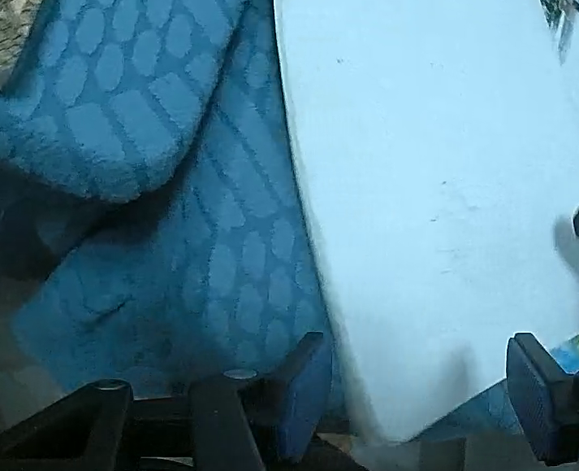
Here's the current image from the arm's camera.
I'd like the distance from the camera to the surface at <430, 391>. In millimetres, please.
about 204 mm
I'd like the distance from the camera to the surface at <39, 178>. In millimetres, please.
about 167 mm
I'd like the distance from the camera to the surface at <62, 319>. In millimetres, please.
about 295 mm
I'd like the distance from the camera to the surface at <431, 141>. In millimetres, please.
about 226 mm
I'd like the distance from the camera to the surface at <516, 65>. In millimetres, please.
about 265 mm
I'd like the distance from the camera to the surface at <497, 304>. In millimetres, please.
about 230 mm
